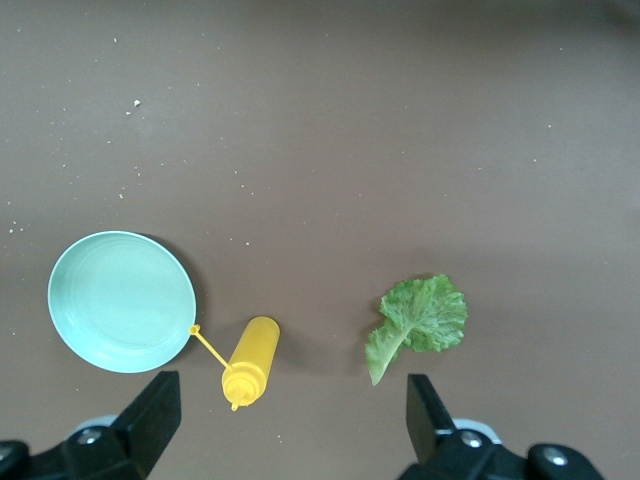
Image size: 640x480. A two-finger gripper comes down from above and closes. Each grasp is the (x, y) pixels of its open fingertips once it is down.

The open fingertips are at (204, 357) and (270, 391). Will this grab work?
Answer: Yes

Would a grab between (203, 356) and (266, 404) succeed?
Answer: Yes

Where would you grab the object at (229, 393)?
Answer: [[215, 378], [234, 345]]

